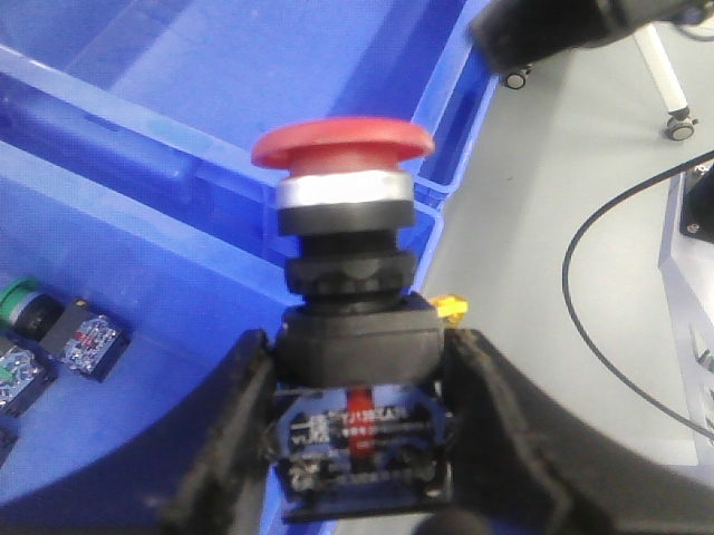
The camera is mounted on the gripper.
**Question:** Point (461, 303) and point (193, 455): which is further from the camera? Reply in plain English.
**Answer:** point (461, 303)

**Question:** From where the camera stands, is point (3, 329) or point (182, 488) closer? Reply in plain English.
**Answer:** Should be point (182, 488).

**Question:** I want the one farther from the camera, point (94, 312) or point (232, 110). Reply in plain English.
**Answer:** It's point (232, 110).

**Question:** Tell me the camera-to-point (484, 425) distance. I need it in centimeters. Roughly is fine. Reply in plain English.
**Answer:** Close to 10 centimeters.

